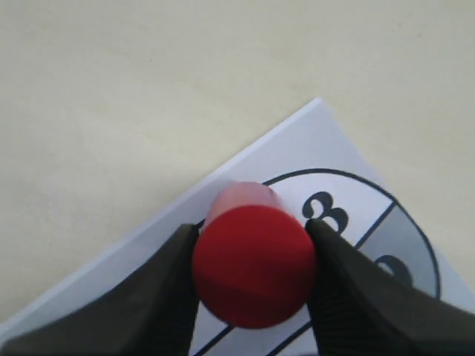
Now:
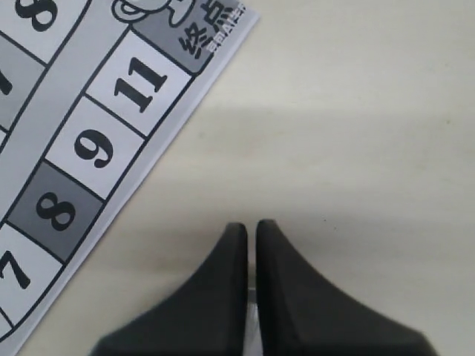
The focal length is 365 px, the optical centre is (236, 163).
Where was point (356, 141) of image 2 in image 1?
out of view
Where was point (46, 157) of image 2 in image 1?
out of view
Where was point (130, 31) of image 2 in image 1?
out of view
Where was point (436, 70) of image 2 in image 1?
out of view
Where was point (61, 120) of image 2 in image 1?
out of view
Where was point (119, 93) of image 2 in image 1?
out of view
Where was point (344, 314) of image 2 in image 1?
on the gripper
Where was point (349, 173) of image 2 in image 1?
out of view
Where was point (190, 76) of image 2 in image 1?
out of view
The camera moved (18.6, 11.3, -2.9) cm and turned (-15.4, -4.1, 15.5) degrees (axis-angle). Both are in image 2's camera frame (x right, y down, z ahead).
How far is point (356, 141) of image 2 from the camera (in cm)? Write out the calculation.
Same point in image 1: out of view, so can't triangulate
Depth ≈ 21.2 cm
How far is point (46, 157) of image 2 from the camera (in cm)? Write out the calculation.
Same point in image 1: out of view, so can't triangulate
Depth ≈ 21.7 cm
